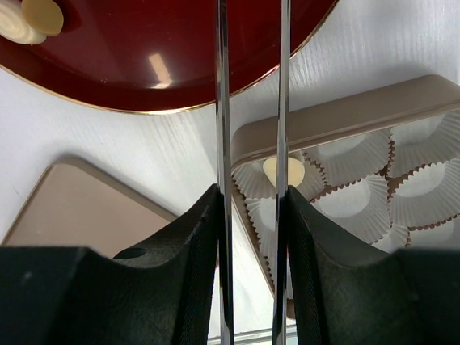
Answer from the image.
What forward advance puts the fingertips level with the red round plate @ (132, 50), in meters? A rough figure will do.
0.12 meters

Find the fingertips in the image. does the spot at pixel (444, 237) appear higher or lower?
Lower

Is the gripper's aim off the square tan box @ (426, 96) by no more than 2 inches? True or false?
False

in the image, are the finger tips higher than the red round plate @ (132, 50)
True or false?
False

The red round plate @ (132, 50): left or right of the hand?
Left

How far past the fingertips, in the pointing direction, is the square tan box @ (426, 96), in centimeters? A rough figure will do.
8 centimeters

